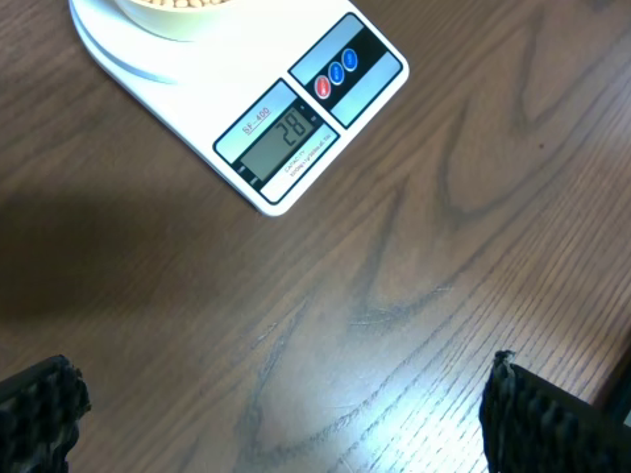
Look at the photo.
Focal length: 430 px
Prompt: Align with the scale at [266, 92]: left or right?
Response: left

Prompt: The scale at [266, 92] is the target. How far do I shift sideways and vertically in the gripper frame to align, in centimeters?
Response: left 1.3cm, then up 3.4cm

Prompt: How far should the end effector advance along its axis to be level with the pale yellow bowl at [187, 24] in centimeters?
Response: 19.2cm

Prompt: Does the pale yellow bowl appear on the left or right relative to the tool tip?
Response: left

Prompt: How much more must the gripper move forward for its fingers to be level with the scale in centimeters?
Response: 22.1cm

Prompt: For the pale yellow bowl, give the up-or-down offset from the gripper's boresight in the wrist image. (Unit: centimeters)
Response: up 7.4cm

